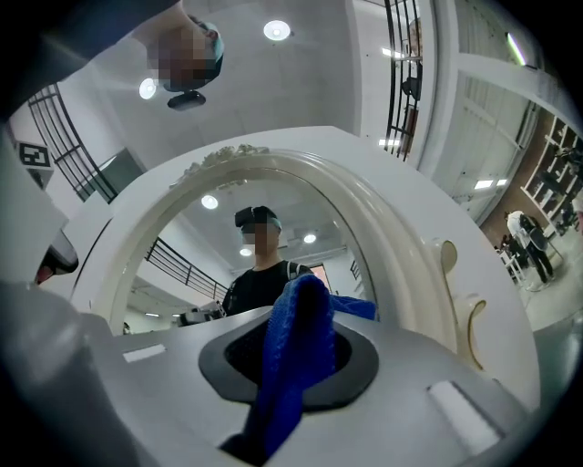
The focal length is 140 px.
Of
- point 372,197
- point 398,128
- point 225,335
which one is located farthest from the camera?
point 398,128

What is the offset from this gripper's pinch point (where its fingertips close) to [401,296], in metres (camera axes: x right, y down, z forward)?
(0.100, -0.002, -0.014)

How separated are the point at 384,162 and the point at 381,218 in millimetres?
269

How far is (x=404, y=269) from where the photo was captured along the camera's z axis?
0.100 metres

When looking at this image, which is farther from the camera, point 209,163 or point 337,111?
point 337,111

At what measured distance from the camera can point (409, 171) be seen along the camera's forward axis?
0.252 metres

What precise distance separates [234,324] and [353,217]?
0.154 m

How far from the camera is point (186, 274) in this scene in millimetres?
3685

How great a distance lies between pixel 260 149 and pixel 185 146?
183.00 inches

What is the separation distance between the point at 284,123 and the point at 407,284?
4.307 meters

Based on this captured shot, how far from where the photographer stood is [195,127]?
105.24 inches

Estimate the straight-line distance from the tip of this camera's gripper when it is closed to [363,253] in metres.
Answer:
0.098

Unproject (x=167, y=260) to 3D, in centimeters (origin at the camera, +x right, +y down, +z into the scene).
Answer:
(-357.4, 68.1, 315.8)

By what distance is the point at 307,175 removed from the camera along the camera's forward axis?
0.743ft

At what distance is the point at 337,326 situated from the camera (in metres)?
0.074

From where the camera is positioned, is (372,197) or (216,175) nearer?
(372,197)

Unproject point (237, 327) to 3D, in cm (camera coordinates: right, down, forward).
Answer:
(-3.1, 5.2, 6.8)

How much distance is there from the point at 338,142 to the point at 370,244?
1.491 ft

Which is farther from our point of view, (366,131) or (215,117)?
(366,131)

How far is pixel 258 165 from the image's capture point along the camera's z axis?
31.1cm

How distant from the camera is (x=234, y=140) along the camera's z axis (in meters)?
0.775

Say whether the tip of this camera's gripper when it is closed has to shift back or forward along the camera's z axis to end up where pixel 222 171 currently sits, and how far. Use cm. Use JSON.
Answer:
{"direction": "forward", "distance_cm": 23.1}

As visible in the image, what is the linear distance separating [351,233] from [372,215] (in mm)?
33

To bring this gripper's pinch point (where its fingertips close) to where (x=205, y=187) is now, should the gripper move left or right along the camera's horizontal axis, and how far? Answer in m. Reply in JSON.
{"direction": "left", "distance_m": 0.242}

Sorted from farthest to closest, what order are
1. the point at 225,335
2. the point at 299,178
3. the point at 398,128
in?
the point at 398,128
the point at 299,178
the point at 225,335

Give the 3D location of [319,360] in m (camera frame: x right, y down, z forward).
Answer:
(0.017, 0.074, 0.065)

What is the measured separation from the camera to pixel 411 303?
0.084 meters
